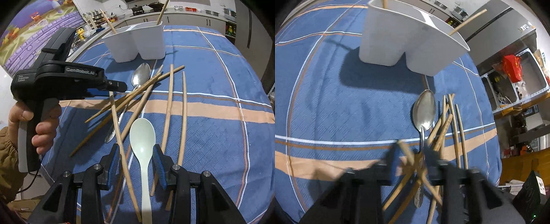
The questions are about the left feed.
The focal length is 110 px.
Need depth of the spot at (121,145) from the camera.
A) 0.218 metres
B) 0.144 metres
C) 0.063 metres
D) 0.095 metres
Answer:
B) 0.144 metres
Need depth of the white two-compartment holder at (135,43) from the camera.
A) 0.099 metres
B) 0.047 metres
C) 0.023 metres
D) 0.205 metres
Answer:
D) 0.205 metres
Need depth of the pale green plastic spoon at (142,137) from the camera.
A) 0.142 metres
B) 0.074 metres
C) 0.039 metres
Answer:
A) 0.142 metres
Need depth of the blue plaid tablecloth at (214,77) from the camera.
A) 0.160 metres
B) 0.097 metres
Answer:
A) 0.160 metres
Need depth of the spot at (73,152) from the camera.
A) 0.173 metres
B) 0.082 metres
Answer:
A) 0.173 metres
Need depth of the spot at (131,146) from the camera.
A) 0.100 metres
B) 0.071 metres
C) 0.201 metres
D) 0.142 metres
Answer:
D) 0.142 metres
